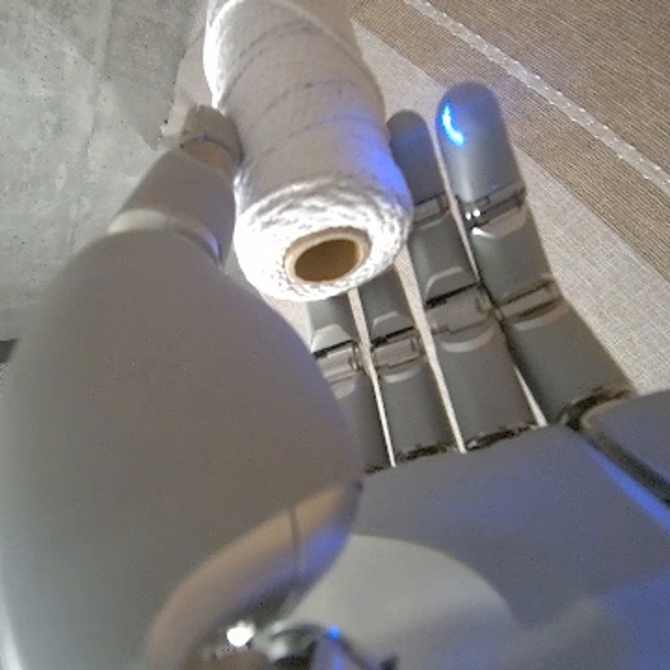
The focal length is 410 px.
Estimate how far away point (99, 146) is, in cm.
97.0
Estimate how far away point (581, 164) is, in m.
0.42
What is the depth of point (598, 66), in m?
0.40
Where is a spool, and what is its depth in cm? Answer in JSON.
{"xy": [308, 157], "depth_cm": 10.3}
